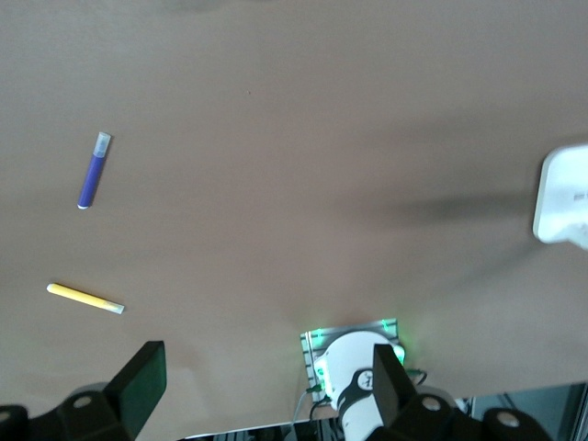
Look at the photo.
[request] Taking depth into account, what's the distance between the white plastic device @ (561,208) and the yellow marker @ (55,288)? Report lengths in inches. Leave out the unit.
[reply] 35.3
